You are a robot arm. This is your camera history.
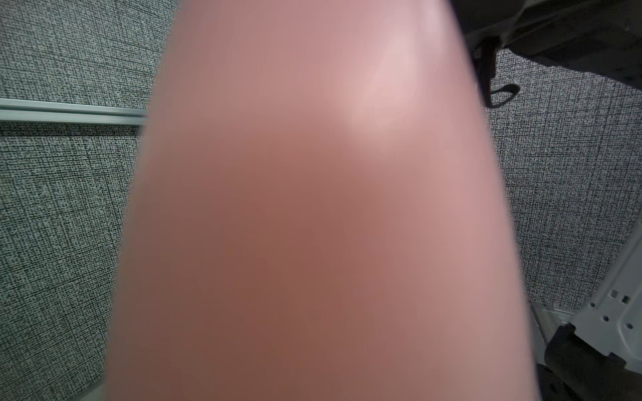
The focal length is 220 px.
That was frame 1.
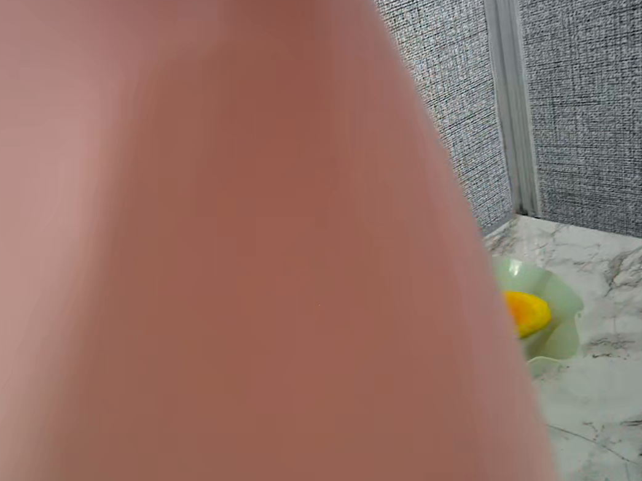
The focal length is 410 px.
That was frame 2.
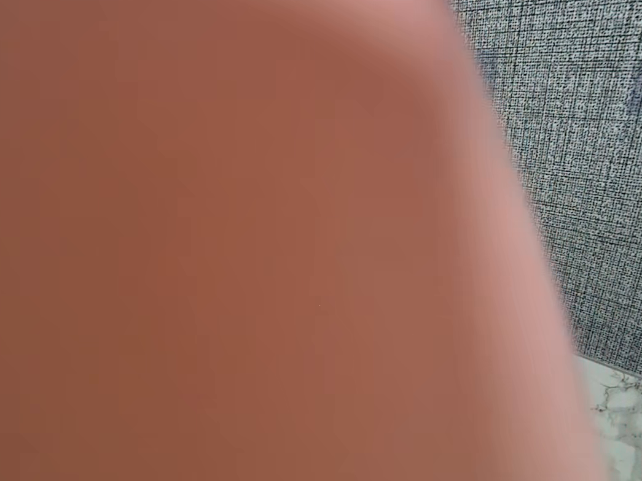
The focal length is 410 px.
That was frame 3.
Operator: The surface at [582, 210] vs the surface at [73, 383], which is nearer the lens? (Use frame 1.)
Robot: the surface at [73, 383]
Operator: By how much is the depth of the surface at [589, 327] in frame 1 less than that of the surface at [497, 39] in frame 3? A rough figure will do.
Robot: 32 cm
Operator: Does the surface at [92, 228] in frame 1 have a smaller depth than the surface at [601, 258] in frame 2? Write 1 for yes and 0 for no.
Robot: 1
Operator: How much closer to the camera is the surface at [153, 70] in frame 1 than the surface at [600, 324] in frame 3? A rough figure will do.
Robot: 12 cm
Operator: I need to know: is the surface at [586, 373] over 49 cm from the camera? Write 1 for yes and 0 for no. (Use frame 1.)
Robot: 0
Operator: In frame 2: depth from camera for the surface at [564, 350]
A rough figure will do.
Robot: 46 cm
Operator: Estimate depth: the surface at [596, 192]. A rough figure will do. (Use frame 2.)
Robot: 66 cm
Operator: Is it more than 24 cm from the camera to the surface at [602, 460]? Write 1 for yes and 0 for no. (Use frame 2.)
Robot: 1
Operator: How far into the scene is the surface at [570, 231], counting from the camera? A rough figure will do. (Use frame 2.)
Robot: 64 cm
